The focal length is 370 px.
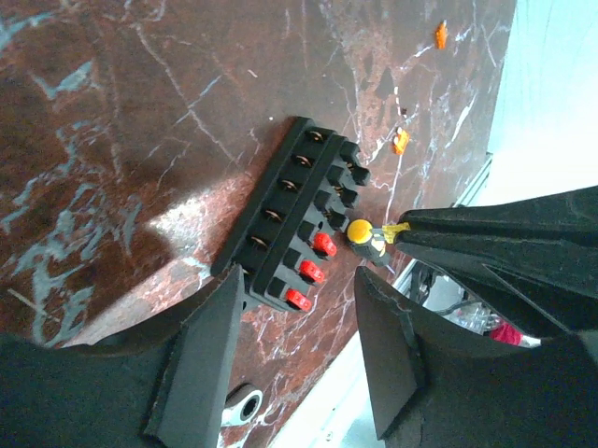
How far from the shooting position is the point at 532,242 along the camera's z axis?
13.1 cm

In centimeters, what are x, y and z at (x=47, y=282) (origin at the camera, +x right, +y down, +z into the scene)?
(-7.8, 1.8, 11.2)

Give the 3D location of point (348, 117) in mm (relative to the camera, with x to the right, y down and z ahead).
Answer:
(31, -69, 233)

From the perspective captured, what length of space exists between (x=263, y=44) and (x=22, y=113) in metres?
0.098

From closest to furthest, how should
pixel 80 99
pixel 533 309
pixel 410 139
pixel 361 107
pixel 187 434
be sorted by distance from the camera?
pixel 187 434, pixel 80 99, pixel 533 309, pixel 361 107, pixel 410 139

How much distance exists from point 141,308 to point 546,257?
151 mm

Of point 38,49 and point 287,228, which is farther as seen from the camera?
point 287,228

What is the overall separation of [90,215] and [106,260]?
0.059ft

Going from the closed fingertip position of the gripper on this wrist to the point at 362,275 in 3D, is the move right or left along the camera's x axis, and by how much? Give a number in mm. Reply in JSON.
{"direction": "right", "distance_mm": 29}

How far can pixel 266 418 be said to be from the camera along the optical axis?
0.828 feet

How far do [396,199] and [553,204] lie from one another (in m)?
0.213

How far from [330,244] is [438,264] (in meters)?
0.051

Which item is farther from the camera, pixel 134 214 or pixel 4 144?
pixel 134 214

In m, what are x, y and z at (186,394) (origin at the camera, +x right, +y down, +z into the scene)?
(-0.023, 0.035, 0.075)

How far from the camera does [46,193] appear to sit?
4.15 inches

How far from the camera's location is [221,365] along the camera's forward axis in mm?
107

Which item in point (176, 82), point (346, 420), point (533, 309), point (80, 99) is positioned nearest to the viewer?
point (80, 99)

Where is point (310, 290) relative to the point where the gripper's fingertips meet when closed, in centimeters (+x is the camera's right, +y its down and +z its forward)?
(1.4, 2.7, 10.4)

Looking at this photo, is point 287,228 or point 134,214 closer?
point 134,214

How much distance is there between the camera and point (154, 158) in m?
0.131

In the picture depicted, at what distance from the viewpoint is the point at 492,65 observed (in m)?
0.516

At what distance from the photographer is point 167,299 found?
0.153 metres

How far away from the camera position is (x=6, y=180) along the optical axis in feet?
0.318

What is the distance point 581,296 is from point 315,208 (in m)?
0.114

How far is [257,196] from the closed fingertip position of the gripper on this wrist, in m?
0.044

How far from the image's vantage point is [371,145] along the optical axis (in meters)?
0.269

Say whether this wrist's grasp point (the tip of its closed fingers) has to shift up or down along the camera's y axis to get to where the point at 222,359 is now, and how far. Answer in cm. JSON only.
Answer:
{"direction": "down", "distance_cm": 2.2}
